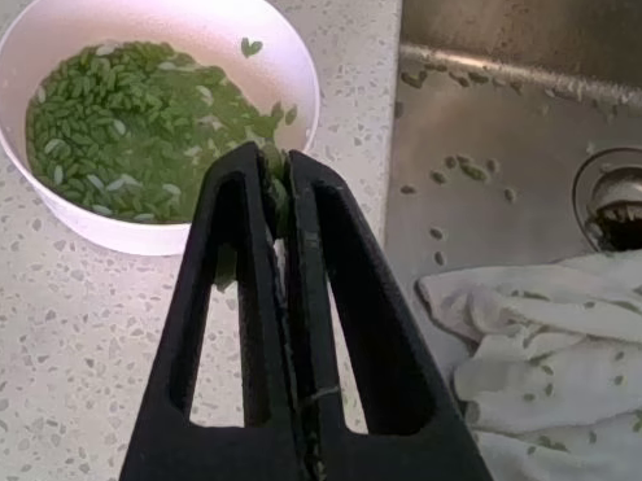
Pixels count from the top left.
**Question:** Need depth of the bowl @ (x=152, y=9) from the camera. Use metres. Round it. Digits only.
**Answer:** 0.35

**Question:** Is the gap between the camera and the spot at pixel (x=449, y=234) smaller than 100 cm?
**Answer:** yep

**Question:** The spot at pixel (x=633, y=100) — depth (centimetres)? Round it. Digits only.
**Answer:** 73

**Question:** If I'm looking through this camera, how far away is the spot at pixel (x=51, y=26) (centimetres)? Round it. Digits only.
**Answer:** 33

